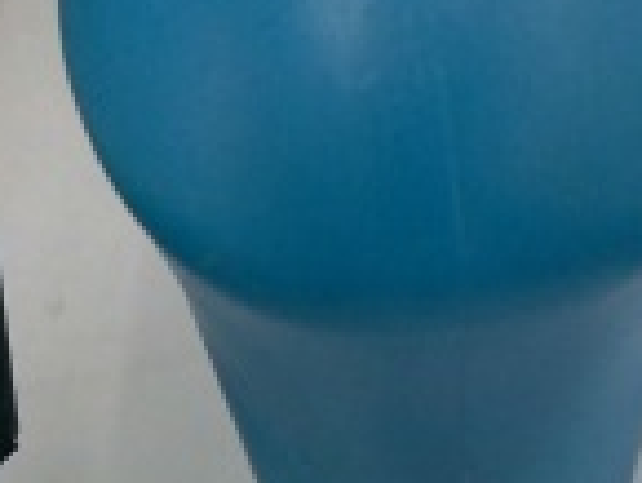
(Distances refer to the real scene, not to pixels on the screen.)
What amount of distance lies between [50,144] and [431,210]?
0.25 m

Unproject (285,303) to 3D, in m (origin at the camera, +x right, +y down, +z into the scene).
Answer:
(-0.002, 0.004, 0.061)

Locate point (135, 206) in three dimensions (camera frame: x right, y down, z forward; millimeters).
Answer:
(-12, -2, 65)

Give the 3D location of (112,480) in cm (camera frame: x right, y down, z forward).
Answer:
(-4.7, 5.4, 22.2)

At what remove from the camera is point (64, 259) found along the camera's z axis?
0.865 ft

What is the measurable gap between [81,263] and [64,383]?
0.120 feet

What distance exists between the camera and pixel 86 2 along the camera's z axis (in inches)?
2.58

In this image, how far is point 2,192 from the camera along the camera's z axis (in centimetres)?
28.1

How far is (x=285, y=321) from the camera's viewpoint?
2.46 inches

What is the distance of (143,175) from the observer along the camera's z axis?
6.2 centimetres

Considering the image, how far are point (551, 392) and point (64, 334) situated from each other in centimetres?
19.6

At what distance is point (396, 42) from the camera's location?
55 millimetres

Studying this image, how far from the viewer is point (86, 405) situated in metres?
0.23

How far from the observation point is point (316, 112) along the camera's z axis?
0.06 metres

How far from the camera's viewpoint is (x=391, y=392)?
2.68 inches

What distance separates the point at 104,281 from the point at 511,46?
21.5 centimetres
